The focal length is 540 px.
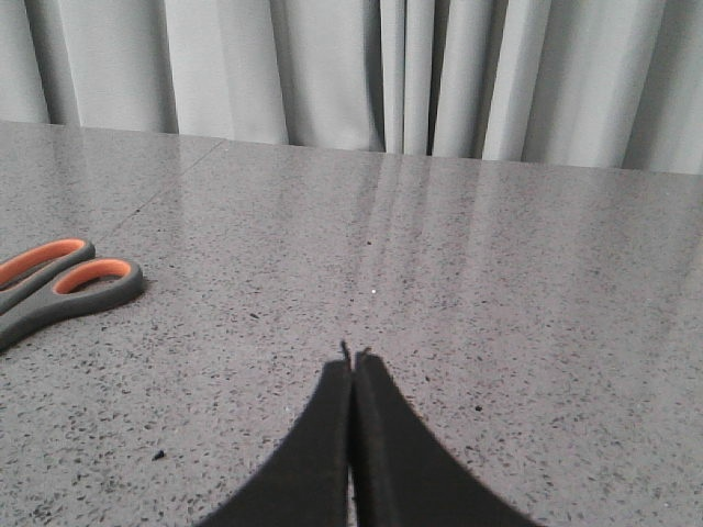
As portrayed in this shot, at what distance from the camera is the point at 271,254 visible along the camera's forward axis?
362 millimetres

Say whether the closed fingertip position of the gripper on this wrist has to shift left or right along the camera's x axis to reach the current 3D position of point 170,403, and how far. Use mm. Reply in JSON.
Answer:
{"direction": "left", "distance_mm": 79}

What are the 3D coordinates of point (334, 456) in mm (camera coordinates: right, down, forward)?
(-3, 29, 76)

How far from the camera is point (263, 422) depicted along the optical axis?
0.22 m

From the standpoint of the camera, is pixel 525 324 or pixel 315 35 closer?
pixel 525 324

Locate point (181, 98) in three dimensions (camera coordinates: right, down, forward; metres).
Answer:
(-0.203, -0.180, 0.632)

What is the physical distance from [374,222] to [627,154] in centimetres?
38.1

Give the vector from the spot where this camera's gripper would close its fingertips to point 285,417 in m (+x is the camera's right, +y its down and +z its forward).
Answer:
(-0.030, 0.037, 0.107)

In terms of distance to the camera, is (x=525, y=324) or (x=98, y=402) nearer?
(x=98, y=402)

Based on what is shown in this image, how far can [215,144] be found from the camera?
60.1cm

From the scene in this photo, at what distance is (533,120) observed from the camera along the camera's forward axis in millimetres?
633

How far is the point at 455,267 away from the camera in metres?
0.36

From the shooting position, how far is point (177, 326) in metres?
0.28

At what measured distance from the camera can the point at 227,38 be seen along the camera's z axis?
23.08 inches

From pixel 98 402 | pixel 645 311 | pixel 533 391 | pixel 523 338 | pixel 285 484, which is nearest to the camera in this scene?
pixel 285 484

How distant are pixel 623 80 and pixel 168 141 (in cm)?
49.9

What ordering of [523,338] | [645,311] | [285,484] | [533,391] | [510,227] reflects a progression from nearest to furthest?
[285,484]
[533,391]
[523,338]
[645,311]
[510,227]

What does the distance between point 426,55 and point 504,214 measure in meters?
0.23

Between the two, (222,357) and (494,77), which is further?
(494,77)

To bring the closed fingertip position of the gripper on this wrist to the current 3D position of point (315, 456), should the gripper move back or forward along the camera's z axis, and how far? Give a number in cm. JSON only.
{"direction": "back", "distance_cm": 4.1}

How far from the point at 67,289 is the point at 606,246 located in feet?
1.19

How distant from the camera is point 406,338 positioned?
281 millimetres

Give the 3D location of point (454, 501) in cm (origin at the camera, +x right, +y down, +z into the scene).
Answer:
(1.2, 3.0, 6.4)

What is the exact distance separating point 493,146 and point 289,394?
47.5cm

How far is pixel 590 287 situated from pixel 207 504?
0.26 m

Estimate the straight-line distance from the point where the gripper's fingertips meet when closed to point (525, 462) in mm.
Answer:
124

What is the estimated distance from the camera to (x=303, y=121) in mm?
655
